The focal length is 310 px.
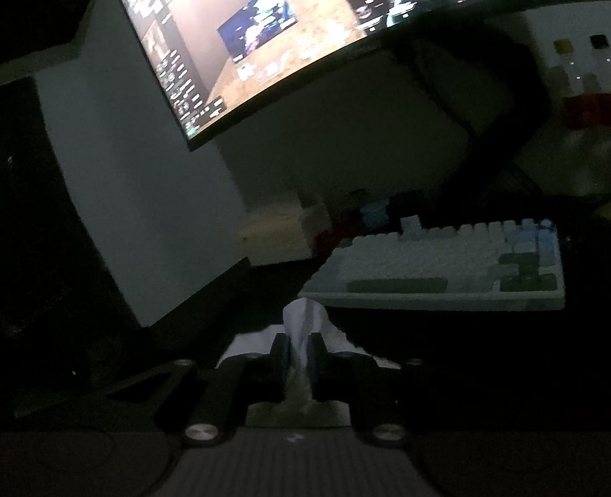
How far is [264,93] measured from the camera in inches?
13.05

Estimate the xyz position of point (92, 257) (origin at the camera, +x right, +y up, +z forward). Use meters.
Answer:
(-0.854, -0.027, 1.073)

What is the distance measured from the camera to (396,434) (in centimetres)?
5.2

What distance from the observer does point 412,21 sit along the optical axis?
214mm

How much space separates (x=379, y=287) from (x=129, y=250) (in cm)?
106.0

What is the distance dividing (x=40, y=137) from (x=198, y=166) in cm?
81.0

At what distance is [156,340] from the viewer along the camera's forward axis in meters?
0.477

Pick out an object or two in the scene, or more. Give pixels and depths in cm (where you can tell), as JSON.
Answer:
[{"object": "curved monitor", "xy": [281, 41], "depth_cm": 28.5}, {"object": "crumpled white tissue", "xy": [303, 332]}, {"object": "pale keyboard", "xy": [439, 268], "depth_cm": 31.7}]

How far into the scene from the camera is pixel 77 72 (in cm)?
93.2

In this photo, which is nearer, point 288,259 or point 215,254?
point 288,259

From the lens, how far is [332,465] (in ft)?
0.147

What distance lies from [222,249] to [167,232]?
0.254 m

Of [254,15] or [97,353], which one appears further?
[97,353]

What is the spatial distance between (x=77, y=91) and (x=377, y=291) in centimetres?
138.4

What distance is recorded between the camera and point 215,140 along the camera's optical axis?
775 mm

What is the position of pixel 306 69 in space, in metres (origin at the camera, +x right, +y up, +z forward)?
(0.002, 0.185, 0.290)

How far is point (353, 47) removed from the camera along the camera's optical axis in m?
0.254

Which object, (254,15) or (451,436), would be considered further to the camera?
(254,15)
